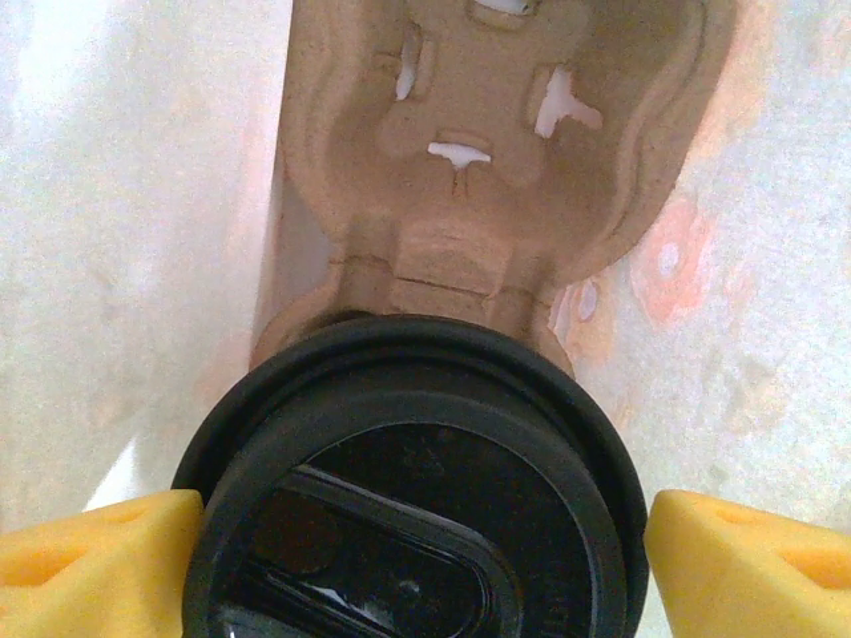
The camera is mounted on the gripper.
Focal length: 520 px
<question>Are my fingertips within 0.03 m of the takeout coffee seen at (399, 439)? Answer in JSON.</question>
<answer>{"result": true}</answer>
